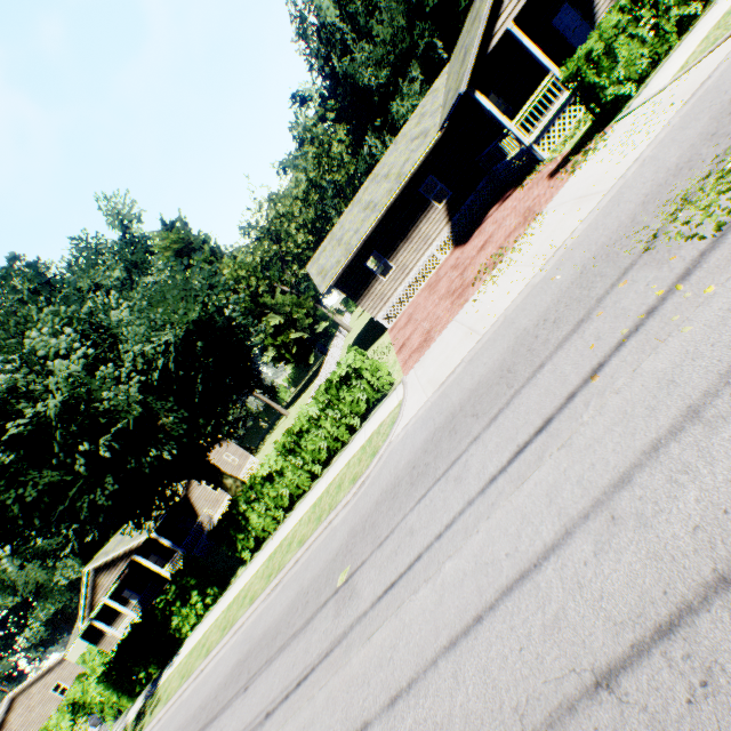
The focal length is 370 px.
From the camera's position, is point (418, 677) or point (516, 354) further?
point (516, 354)

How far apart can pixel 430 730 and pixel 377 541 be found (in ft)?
11.4

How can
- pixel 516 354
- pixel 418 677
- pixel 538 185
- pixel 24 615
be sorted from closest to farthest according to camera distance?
pixel 418 677 < pixel 516 354 < pixel 538 185 < pixel 24 615

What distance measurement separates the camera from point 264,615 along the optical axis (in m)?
10.0

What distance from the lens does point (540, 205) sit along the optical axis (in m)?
12.1

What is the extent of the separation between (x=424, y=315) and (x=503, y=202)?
22.2 ft

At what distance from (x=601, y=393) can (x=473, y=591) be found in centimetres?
298

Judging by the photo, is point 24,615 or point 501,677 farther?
point 24,615

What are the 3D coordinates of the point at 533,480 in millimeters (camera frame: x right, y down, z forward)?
(2204, 1502, 4781)

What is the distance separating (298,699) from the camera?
6176 millimetres

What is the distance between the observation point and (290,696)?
6.45 m

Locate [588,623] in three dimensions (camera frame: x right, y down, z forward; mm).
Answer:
(1956, 2256, 3201)

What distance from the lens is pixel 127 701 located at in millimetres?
17047

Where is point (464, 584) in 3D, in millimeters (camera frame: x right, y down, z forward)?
(1264, 2798, 4676)

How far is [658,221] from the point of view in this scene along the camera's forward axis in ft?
19.7

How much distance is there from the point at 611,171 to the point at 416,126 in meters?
16.6

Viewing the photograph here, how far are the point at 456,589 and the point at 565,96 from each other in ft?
60.1

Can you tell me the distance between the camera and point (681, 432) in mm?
3557

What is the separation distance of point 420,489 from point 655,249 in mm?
5576

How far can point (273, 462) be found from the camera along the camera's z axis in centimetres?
1379

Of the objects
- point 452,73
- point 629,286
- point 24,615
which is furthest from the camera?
point 24,615

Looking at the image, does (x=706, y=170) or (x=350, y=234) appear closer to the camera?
(x=706, y=170)

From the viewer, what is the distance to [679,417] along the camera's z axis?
367cm
